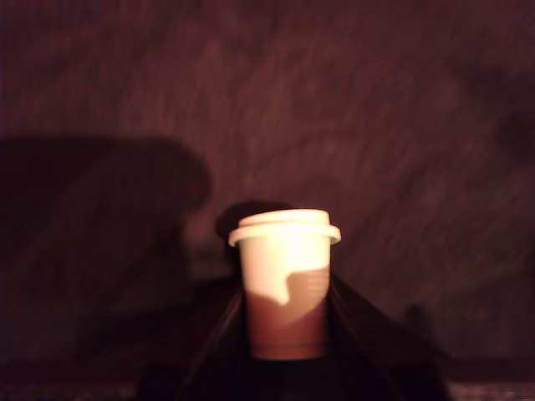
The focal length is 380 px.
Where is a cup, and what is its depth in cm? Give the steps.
Position in the image: (285, 244)
Edges: (283, 211), (291, 359)
Size in pixels = √((291 - 283)² + (359 - 211)²) = 148 px
True size ≈ 4.1 cm
Distance = focal length × true size / size in pixels = 380 × 4.1 / 148 = 10.5 cm
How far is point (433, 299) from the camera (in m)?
0.15
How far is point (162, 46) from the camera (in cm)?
17.8
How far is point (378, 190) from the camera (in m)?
0.16
